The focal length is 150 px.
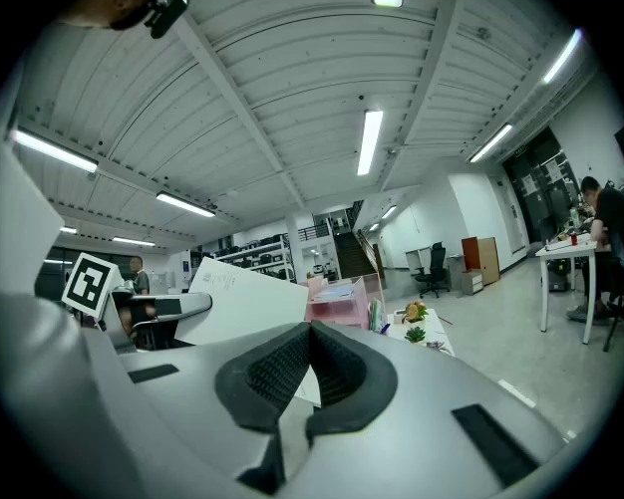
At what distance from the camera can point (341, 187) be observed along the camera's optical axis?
11.102ft

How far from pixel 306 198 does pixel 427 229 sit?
3.339 m

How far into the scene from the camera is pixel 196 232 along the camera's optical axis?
13.066ft

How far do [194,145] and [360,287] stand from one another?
7.869 feet

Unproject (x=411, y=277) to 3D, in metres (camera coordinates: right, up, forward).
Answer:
(3.014, -0.863, 4.059)

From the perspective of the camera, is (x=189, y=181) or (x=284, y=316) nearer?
(x=284, y=316)

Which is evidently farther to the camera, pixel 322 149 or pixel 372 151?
pixel 322 149

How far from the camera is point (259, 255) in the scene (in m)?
3.730

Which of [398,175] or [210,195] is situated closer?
[210,195]

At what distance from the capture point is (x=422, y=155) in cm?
233.6

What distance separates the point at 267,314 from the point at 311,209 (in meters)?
3.608

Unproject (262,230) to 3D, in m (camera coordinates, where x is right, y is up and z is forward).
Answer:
(-1.687, 0.644, 4.981)

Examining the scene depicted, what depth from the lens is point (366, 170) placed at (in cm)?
213.4

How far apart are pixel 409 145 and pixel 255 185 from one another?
2763mm

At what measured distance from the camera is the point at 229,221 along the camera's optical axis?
361.8cm

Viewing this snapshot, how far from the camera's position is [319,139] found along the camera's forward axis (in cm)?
186.1

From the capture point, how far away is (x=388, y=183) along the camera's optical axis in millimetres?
3355

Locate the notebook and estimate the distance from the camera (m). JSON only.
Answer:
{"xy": [246, 303], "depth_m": 0.211}
